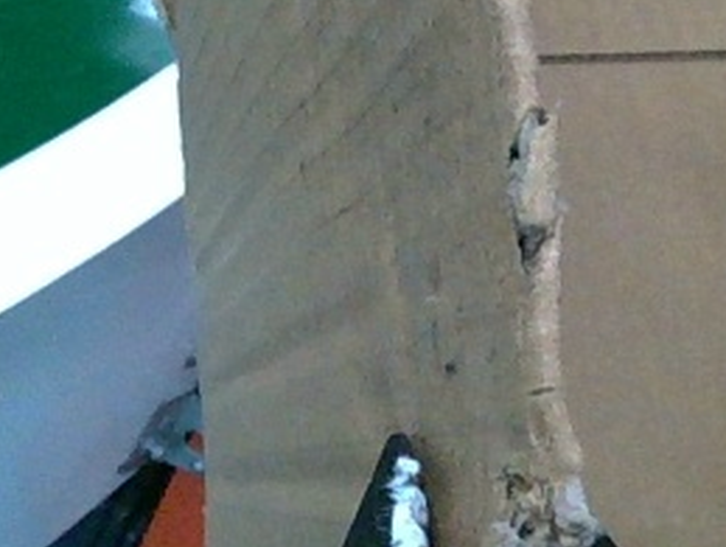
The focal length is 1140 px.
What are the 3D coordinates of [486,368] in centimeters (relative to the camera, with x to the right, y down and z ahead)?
(0.9, 0.7, 8.1)

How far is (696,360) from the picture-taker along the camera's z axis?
295 millimetres

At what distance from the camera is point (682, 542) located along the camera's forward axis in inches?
11.27

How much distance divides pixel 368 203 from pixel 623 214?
7.87 inches

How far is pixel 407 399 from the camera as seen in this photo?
0.322 feet

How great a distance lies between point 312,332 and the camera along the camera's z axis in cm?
13.0

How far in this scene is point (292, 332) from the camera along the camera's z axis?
0.453ft

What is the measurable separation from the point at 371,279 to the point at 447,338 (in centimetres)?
2.2

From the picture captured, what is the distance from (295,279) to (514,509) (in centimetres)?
5.8

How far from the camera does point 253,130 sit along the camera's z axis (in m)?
0.150

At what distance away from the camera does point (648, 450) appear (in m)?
0.287

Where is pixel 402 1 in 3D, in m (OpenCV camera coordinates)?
(0.003, -0.022, 0.092)

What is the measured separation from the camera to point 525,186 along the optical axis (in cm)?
7.3

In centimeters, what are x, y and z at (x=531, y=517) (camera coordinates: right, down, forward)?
(1.2, 1.7, 8.1)

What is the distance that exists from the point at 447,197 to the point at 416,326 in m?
0.014

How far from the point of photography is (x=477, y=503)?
8.4 centimetres
